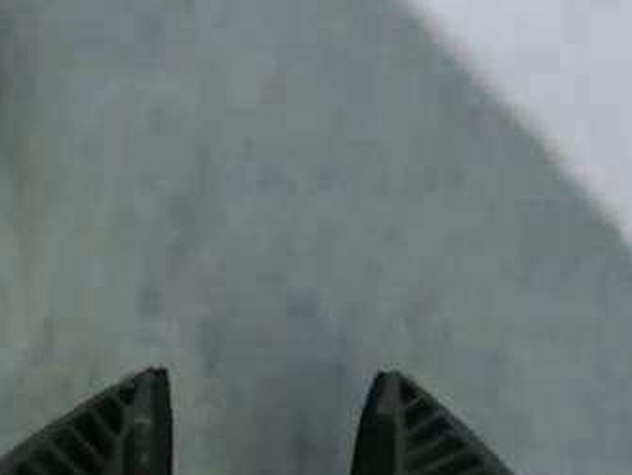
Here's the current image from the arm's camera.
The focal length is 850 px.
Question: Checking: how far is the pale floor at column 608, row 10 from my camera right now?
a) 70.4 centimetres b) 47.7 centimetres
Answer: b

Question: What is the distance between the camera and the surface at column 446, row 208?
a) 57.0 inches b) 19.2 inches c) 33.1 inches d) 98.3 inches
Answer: b

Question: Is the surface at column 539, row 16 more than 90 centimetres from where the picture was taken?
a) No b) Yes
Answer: a

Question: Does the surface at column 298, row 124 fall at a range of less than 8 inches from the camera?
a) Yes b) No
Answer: b

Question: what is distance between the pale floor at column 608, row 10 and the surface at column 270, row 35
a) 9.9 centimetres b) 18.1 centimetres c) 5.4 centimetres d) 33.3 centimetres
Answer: b

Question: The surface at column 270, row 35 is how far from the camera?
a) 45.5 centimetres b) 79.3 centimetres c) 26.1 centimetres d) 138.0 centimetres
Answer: a

